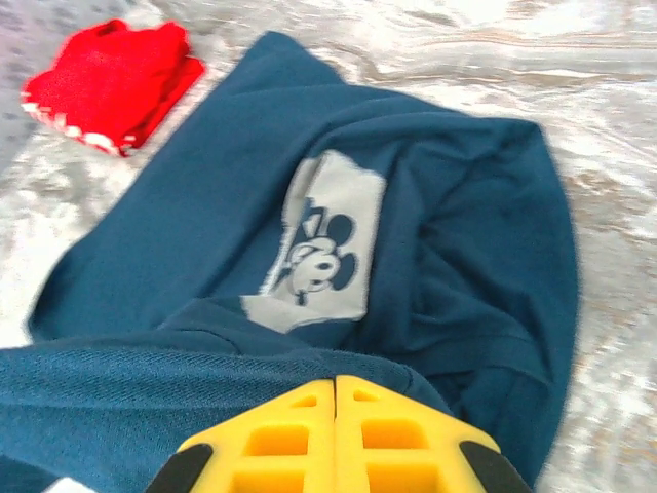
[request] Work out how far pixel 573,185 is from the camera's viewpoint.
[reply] 295 millimetres
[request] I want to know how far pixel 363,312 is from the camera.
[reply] 276 millimetres
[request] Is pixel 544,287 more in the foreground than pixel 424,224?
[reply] yes
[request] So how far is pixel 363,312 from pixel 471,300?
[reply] 72 millimetres
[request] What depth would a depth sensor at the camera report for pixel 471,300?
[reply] 262 millimetres
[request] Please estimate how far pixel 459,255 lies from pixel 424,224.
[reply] 36 millimetres
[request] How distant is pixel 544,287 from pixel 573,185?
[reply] 92 millimetres
